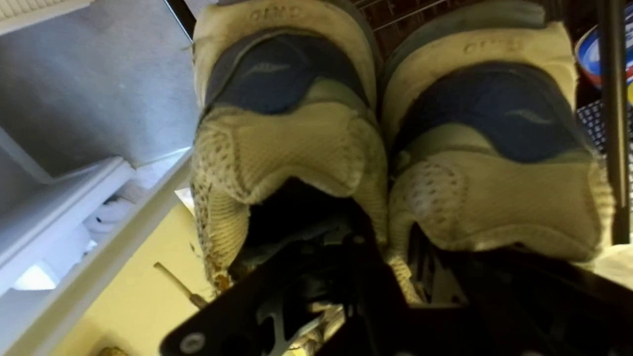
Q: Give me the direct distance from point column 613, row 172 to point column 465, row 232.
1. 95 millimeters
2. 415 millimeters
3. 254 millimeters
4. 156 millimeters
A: 3. 254 millimeters
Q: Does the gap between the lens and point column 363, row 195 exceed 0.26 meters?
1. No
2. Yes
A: 1. No
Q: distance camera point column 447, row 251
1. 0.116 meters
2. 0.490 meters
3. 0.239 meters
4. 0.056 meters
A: 1. 0.116 meters
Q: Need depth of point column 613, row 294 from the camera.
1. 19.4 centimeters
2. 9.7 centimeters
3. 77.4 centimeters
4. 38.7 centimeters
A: 2. 9.7 centimeters
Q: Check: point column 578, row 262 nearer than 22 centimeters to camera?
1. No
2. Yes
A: 2. Yes
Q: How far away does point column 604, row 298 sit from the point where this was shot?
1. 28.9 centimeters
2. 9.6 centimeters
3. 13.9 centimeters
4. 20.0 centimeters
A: 2. 9.6 centimeters
